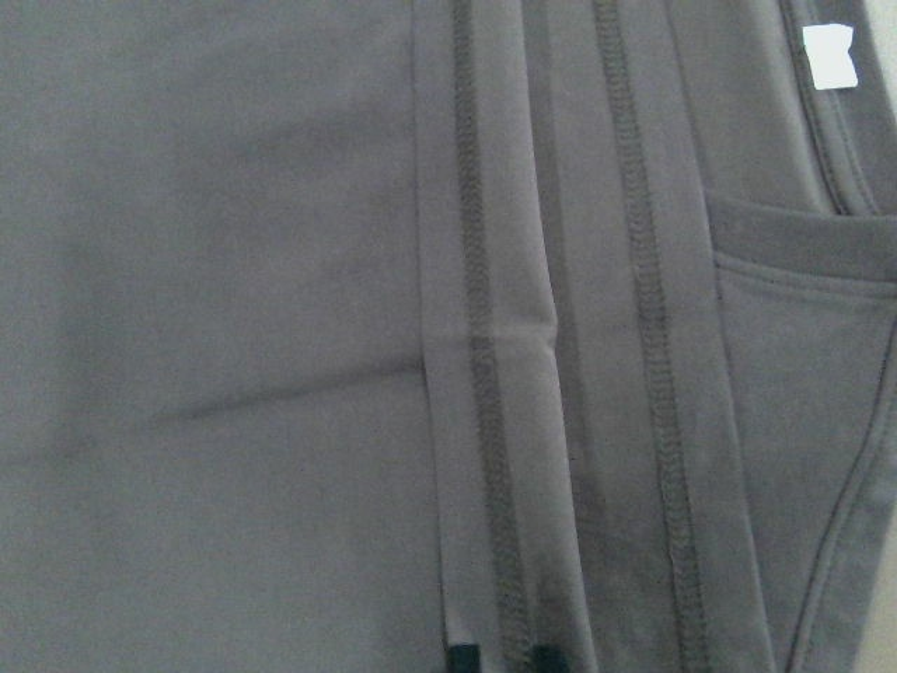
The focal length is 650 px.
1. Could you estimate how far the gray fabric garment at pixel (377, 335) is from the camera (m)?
0.190 metres or so.
